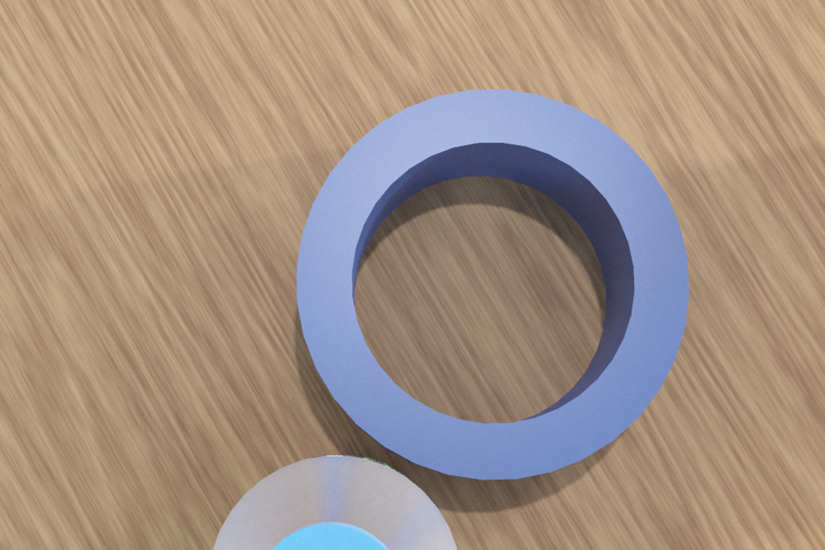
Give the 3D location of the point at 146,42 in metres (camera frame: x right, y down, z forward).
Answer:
(-0.081, -0.071, 0.440)

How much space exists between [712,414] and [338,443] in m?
0.112

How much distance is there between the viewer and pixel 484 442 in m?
0.380

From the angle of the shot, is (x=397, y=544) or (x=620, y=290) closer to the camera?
(x=397, y=544)

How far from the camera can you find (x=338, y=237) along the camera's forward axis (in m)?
0.386

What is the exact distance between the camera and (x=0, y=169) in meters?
0.434

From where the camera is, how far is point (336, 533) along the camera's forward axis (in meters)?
0.273

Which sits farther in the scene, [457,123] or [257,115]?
[257,115]

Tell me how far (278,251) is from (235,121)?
42mm

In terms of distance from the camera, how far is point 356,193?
388 millimetres

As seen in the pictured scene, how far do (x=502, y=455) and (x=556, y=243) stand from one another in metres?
0.083

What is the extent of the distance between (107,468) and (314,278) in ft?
0.308

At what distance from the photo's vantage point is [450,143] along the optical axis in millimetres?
390

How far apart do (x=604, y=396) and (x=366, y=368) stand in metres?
0.064

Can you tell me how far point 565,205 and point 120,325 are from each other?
138mm

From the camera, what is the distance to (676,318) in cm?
38.6

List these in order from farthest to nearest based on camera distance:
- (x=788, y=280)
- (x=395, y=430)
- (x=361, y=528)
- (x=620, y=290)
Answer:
(x=788, y=280) → (x=620, y=290) → (x=395, y=430) → (x=361, y=528)

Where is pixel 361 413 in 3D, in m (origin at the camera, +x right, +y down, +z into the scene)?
(-0.014, 0.037, 0.380)

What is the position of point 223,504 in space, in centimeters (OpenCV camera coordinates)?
(-5.6, 6.8, 42.4)

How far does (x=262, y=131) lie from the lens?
43.8 cm

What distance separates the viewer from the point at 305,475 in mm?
314

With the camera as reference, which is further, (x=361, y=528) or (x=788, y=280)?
(x=788, y=280)

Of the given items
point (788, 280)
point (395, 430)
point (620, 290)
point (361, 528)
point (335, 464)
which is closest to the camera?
point (361, 528)
